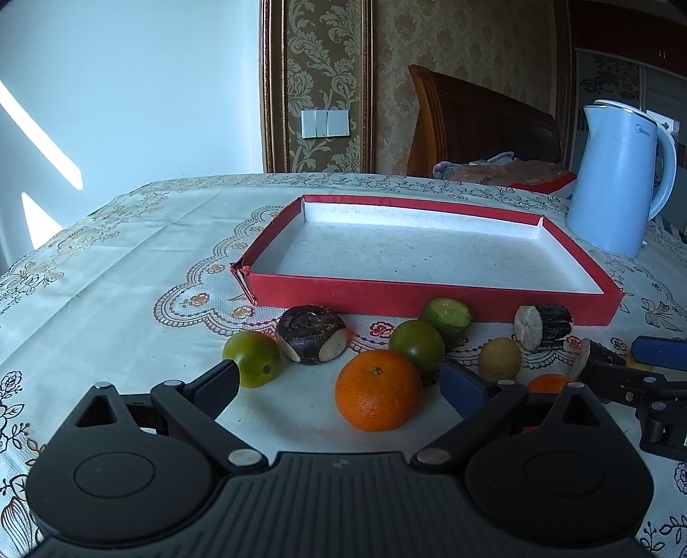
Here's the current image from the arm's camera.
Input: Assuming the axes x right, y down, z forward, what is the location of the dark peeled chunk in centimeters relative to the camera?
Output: (-1.7, 2.9, 18.7)
